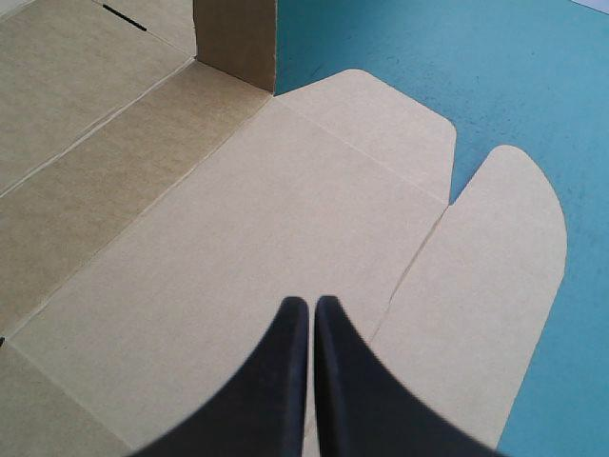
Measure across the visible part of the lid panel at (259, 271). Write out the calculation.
True size ≈ 27.9 cm
Opposite edges: (97, 416), (380, 164)
Size in pixels = √((380 - 97)² + (416 - 164)²) = 379 px
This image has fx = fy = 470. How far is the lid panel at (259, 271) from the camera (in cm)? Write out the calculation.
Depth = focal length · true size / size in pixels = 470 · 27.9 / 379 = 34.6 cm
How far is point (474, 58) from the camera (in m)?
0.51
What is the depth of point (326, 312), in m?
0.11
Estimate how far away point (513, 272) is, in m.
0.37
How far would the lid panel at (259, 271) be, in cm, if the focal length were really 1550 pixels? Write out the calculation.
Depth = focal length · true size / size in pixels = 1550 · 27.9 / 379 = 114.1 cm
